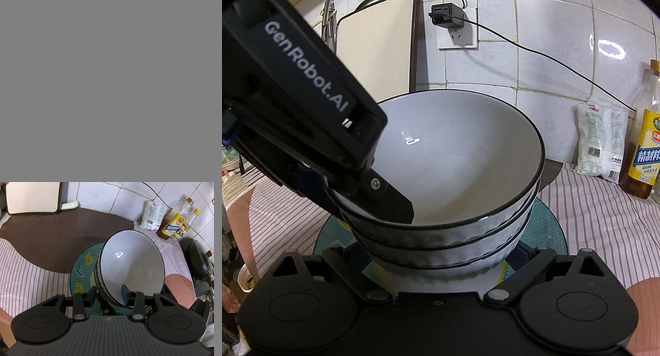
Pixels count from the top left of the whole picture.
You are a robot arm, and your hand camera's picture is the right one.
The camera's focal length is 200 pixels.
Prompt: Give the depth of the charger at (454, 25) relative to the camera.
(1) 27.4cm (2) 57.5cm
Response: 1

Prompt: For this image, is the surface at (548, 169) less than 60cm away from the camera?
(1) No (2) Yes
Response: 2

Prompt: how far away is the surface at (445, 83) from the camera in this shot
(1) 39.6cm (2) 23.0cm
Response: 1

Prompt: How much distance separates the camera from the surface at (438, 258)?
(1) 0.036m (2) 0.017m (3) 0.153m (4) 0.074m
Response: 4

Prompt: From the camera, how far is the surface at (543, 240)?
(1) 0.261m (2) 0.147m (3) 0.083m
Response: 2

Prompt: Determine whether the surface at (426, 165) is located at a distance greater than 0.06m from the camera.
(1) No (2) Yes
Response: 2

